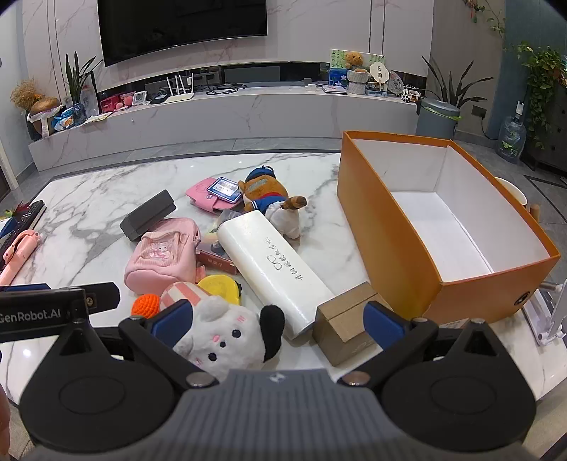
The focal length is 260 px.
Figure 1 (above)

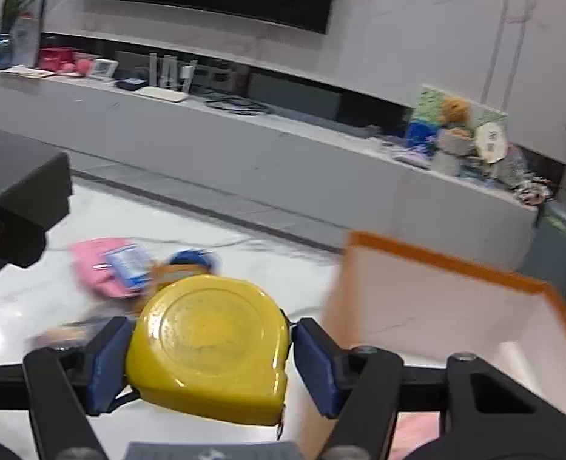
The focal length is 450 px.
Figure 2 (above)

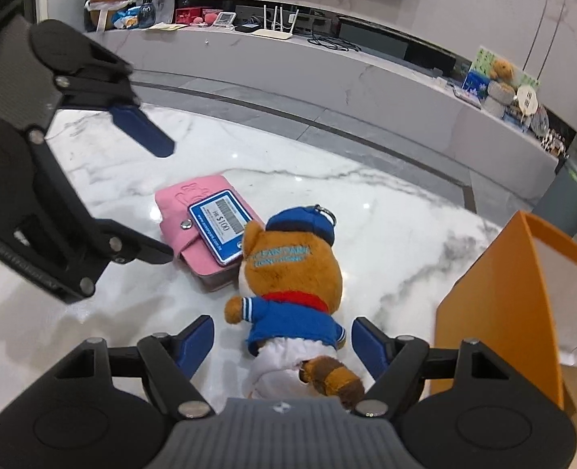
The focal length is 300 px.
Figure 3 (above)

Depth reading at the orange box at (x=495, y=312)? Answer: Around 0.138 m.
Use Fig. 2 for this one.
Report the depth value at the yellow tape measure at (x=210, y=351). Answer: Roughly 0.117 m from the viewpoint.
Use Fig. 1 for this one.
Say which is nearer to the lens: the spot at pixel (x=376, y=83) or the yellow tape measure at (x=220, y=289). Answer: The yellow tape measure at (x=220, y=289) is in front.
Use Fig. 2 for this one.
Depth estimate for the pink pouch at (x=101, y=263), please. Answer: The camera is 0.411 m from the pink pouch at (x=101, y=263).
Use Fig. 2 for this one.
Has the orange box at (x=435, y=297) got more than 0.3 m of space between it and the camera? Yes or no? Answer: yes
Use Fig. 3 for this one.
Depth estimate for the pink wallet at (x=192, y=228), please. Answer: The pink wallet at (x=192, y=228) sits about 0.210 m away.
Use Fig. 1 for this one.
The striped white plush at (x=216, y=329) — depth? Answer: About 0.191 m.
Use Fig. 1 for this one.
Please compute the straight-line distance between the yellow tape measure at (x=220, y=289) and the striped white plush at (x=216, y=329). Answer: About 0.088 m, straight-line.
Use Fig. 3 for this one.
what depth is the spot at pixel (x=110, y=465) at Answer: Approximately 0.033 m.
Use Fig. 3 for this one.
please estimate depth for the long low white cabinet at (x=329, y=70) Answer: It's about 1.277 m away.
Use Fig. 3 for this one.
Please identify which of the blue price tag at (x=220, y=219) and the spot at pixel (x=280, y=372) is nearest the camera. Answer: The spot at pixel (x=280, y=372), I think.
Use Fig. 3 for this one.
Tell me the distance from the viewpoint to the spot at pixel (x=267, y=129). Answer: Roughly 1.177 m from the viewpoint.
